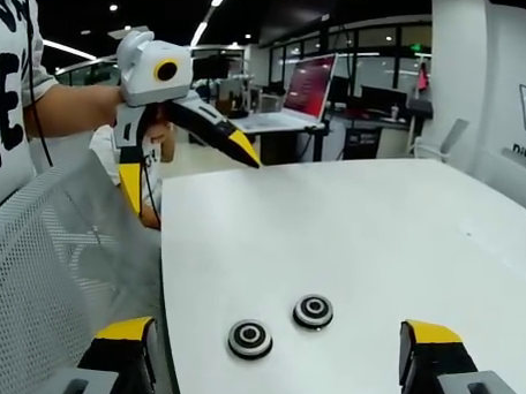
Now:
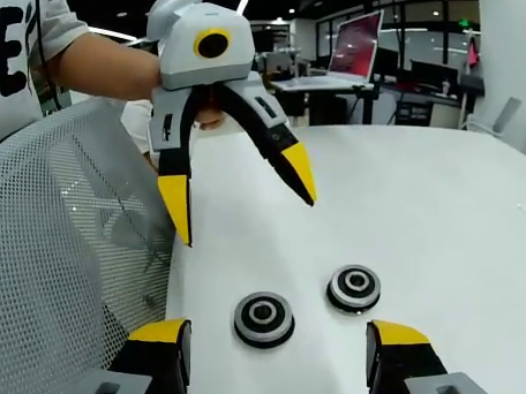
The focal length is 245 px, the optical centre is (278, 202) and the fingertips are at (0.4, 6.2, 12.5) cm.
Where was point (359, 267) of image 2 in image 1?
[316, 296]
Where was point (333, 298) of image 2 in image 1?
[298, 320]
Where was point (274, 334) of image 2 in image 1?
[259, 349]
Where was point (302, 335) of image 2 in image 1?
[279, 349]
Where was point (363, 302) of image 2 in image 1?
[321, 321]
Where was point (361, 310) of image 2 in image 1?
[320, 327]
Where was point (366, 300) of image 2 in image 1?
[323, 319]
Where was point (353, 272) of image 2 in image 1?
[312, 300]
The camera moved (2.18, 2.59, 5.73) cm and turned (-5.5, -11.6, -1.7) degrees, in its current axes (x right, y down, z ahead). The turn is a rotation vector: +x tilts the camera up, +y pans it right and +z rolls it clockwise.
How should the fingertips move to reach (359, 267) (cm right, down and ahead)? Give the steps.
In image 1: (316, 296)
Lens distortion: small
With the camera's turn undone = (316, 296) rotated by (5.5, 11.6, 1.7) degrees = (364, 276)
Shift in y = 276 - 267 = 9 px, too small to triangulate
Depth by eye ≈ 19.1 cm
Right of the camera ≈ 6.7 cm
Down from the camera ≈ 5.5 cm
Offset = (right, down, depth) - fingertips = (6.7, 5.5, 19.1) - (0.4, 6.2, 12.5) = (6.3, -0.7, 6.6) cm
Between the fingers? no
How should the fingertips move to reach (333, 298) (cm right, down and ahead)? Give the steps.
In image 1: (298, 320)
Lens distortion: too large to triangulate
Depth by eye ≈ 17.5 cm
Right of the camera ≈ 4.3 cm
Down from the camera ≈ 7.5 cm
Offset = (right, down, depth) - fingertips = (4.3, 7.5, 17.5) - (0.4, 6.2, 12.5) = (3.9, 1.3, 5.0) cm
Between the fingers? no
